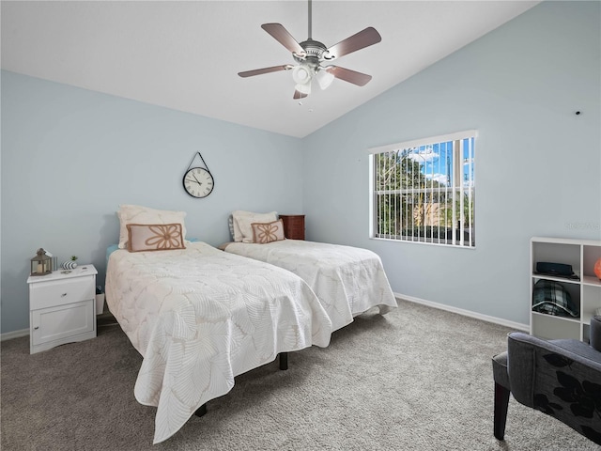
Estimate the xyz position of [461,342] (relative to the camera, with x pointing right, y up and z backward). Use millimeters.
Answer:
(1419, -1030, -2543)

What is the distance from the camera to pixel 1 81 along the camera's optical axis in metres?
2.59

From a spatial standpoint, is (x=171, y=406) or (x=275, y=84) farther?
(x=275, y=84)

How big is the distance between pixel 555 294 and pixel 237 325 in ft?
8.83

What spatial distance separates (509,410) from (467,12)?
321 cm

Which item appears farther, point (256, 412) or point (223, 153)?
point (223, 153)

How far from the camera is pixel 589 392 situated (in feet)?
3.27

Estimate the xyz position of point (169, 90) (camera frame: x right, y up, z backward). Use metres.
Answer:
(-1.46, 1.50, -3.21)

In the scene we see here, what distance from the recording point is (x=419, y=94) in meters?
3.51

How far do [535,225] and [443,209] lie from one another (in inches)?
34.4

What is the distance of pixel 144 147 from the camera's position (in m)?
3.40

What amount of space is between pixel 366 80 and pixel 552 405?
2.29m

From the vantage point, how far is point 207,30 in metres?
2.42

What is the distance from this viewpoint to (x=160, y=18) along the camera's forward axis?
2.24 m

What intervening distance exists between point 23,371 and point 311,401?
211 centimetres

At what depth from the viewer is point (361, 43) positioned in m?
1.88

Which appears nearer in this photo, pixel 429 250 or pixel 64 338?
pixel 64 338

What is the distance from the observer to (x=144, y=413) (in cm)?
166

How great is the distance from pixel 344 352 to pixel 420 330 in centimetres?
91

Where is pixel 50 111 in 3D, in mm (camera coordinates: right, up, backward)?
(-2444, 1114, -2818)

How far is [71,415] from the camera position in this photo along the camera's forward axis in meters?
1.65

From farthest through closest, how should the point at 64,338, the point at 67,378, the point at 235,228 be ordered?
1. the point at 235,228
2. the point at 64,338
3. the point at 67,378

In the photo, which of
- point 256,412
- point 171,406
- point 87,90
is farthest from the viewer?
point 87,90
